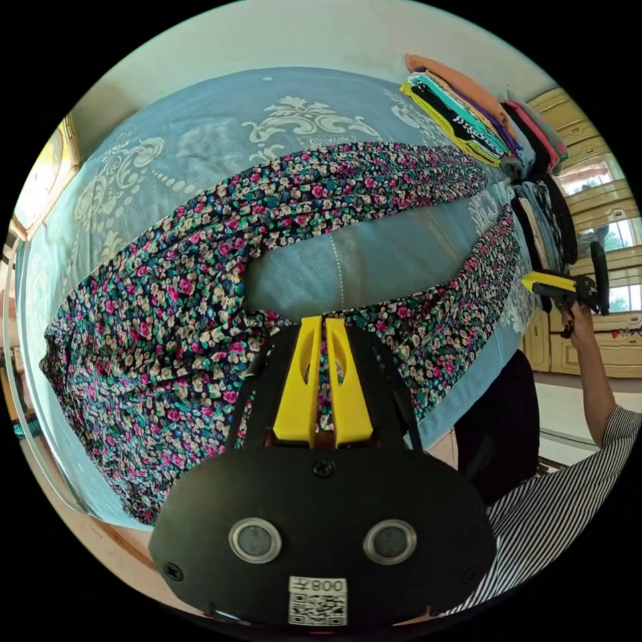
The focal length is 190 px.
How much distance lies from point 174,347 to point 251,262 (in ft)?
0.433

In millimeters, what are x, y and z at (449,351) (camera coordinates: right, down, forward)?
(185, 36, 237)

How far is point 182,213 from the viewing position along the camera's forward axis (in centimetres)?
16.9

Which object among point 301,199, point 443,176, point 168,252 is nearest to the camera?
point 168,252

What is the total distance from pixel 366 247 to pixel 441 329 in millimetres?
157

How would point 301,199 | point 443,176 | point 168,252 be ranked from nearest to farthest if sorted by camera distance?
point 168,252 → point 301,199 → point 443,176

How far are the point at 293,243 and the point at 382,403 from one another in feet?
0.663

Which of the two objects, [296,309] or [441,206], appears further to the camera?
[441,206]

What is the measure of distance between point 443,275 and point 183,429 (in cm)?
42.9

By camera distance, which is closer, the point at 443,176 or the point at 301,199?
the point at 301,199

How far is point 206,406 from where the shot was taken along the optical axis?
0.584 ft

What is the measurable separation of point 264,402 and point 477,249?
422mm

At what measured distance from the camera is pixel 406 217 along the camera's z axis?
250 millimetres

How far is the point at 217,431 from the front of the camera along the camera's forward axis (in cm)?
18.2

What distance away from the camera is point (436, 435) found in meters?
0.254

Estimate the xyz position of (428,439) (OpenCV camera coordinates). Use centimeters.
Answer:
(17.3, 18.4, 24.7)

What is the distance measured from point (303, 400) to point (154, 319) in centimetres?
22.3

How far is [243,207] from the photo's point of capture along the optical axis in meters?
0.189

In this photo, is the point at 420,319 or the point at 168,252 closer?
the point at 168,252

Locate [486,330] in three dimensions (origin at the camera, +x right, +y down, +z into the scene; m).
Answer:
(0.284, 0.008, 0.254)

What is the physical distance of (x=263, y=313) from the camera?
19.5 centimetres

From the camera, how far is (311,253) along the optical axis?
0.714ft

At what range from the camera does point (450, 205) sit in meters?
0.278
